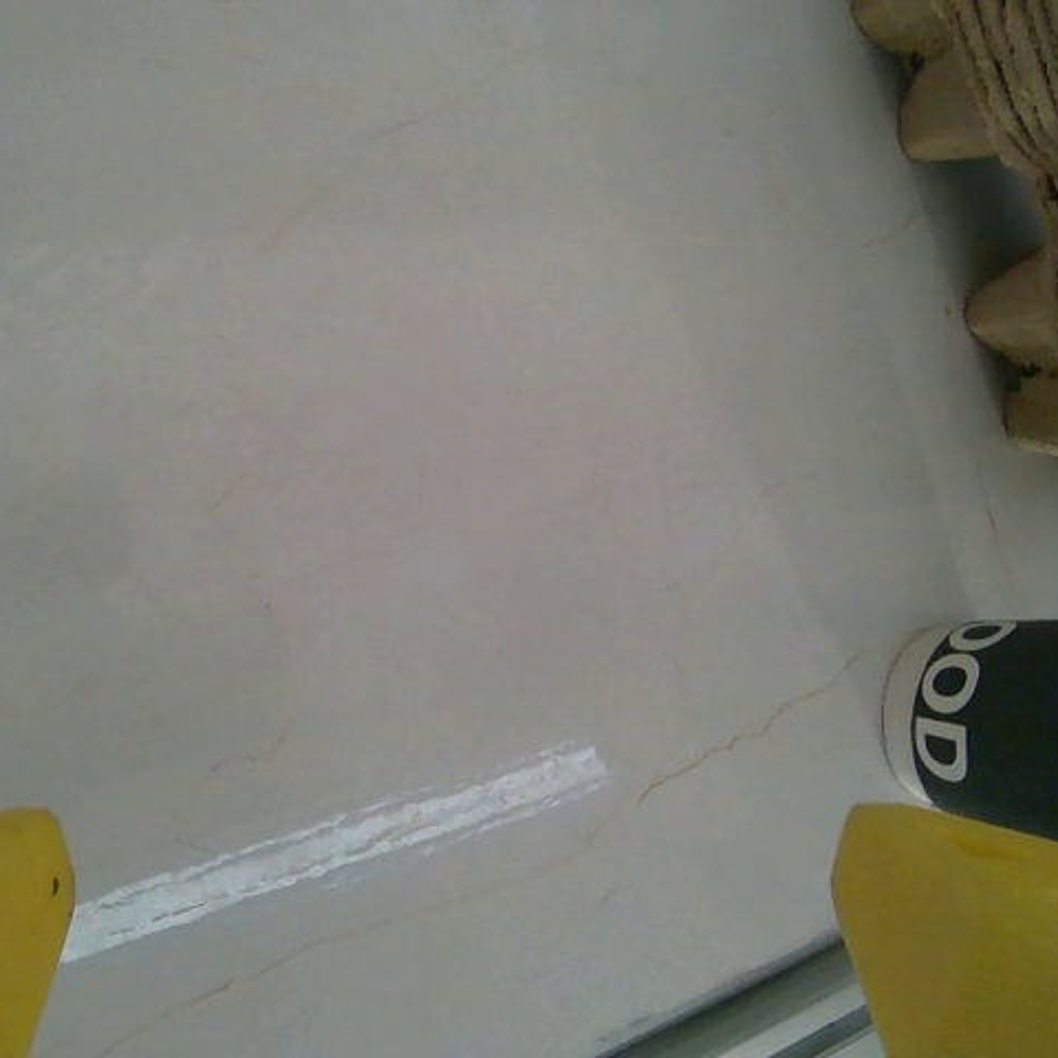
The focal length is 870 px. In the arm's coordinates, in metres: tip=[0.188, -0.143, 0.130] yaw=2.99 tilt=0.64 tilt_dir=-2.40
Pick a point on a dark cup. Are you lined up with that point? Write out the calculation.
Dark cup: pixel (1021, 739)
Spot straight below the gripper: (237, 699)
Error right in the picture ≈ 0.203 m
Error up in the picture ≈ -0.021 m
Picture right, in the arm's axes = (cos(yaw), sin(yaw)) = (cos(2.99), sin(2.99)) = (-0.989, 0.151)
Picture up, in the arm's axes = (-sin(yaw), cos(yaw)) = (-0.151, -0.989)
Move = error right · picture right + error up · picture up = 0.203 · (-0.989, 0.151) + (-0.021) · (-0.151, -0.989) = (-0.198, 0.051) m
Goal = tip + move = (0.188, -0.143) + (-0.198, 0.051) = (-0.010, -0.092) m
Distance to move = √((-0.198)² + 0.051²) = 0.204 m
Lined up (within 0.02 m)? 0.204 ≥ 0.02, so no
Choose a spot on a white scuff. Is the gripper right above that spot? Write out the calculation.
White scuff: pixel (349, 838)
Spot straight below the gripper: (237, 699)
Error right in the picture ≈ 0.028 m
Error up in the picture ≈ -0.036 m
Picture right, in the arm's axes = (cos(yaw), sin(yaw)) = (cos(2.99), sin(2.99)) = (-0.989, 0.151)
Picture up, in the arm's axes = (-sin(yaw), cos(yaw)) = (-0.151, -0.989)
Move = error right · picture right + error up · picture up = 0.028 · (-0.989, 0.151) + (-0.036) · (-0.151, -0.989) = (-0.022, 0.040) m
Goal = tip + move = (0.188, -0.143) + (-0.022, 0.040) = (0.166, -0.103) m
Distance to move = √((-0.022)² + 0.040²) = 0.046 m
Lined up (within 0.02 m)? 0.046 ≥ 0.02, so no
